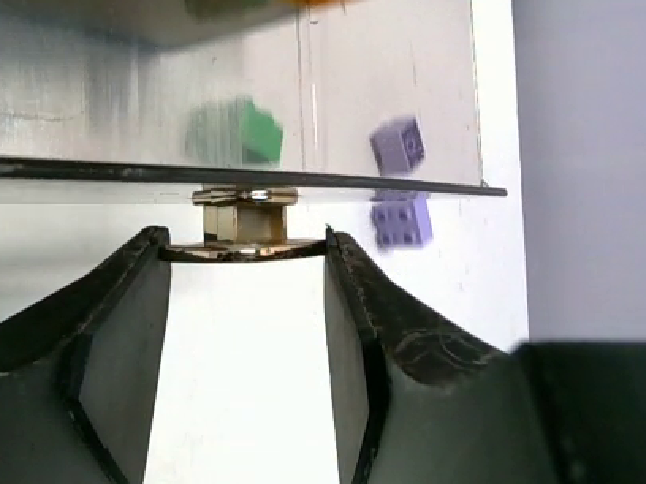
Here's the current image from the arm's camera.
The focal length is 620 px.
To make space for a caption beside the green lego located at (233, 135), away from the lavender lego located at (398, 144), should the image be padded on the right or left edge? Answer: Left
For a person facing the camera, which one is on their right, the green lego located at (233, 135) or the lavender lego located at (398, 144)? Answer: The green lego
